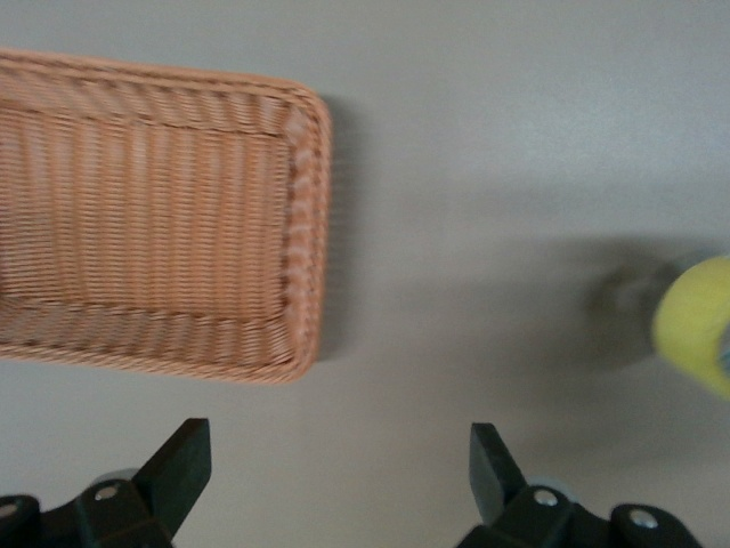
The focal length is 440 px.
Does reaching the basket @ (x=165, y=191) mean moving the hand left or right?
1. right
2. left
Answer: 2. left
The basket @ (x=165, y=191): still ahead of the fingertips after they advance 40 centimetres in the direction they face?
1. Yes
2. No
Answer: 2. No
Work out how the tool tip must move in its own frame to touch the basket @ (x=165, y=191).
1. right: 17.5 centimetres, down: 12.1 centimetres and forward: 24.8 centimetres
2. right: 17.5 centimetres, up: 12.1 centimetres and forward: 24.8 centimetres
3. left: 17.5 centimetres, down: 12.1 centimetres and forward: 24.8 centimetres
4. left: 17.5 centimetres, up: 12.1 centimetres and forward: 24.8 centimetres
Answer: 4. left: 17.5 centimetres, up: 12.1 centimetres and forward: 24.8 centimetres
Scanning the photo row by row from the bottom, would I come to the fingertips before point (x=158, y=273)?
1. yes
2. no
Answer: 1. yes
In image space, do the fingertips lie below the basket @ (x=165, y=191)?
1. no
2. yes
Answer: 2. yes
